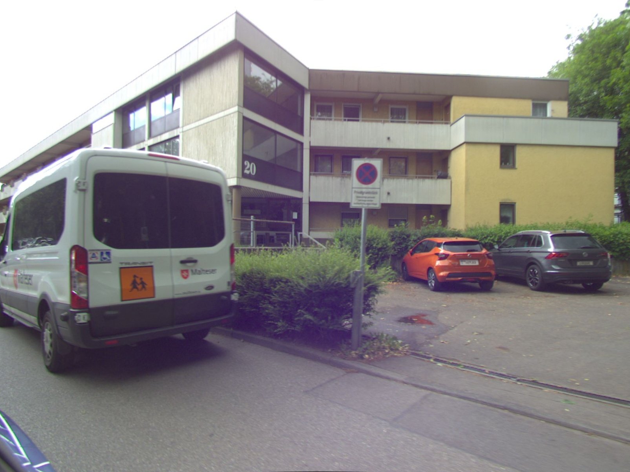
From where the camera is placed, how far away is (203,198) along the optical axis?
417cm

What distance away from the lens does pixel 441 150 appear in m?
19.9

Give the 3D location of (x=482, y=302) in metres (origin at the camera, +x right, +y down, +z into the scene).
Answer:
(3.85, 1.49, 9.01)

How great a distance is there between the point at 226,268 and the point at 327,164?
57.6 feet

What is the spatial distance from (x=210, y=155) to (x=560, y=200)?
19.2 m

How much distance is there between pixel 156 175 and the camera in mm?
3737

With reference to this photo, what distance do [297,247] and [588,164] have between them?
19.0 m

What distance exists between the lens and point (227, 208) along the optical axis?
4.38 m

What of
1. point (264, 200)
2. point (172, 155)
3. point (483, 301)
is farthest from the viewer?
point (483, 301)

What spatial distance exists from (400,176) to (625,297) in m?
11.6

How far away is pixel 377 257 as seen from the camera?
13.2m

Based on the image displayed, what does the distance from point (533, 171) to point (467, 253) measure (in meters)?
10.7

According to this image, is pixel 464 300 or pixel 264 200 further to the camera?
pixel 464 300

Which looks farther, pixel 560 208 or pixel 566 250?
pixel 560 208

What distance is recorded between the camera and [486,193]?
1837cm

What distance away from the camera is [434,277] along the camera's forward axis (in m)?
10.9

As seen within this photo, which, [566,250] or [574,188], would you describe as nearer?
[566,250]

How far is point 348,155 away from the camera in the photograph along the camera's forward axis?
2112cm

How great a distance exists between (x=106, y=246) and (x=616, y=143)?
22.7 m

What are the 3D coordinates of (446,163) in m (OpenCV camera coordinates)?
(7.03, -3.76, 20.94)

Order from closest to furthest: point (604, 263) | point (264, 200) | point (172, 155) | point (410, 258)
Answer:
point (172, 155) < point (264, 200) < point (604, 263) < point (410, 258)

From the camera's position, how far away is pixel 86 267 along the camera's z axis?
354cm

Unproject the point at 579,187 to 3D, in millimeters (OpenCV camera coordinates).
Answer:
(12603, -2257, 18588)
